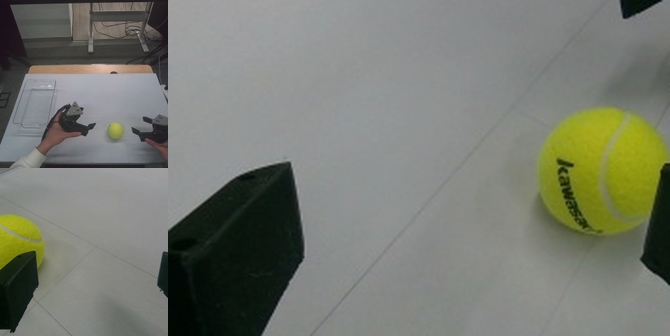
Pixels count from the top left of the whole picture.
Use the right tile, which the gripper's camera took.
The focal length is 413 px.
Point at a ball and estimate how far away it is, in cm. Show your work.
Location: (601, 168)
Endpoints: (578, 230), (621, 110)
Span in pixels = sqrt((621 - 578)**2 + (230 - 110)**2) = 127 px
True span ~ 6.4 cm
Distance = focal length * true span / span in pixels = 413 * 6.4 / 127 = 20.8 cm
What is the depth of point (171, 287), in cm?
6.5
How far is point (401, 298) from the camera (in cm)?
21.1
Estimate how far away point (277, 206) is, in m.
0.087
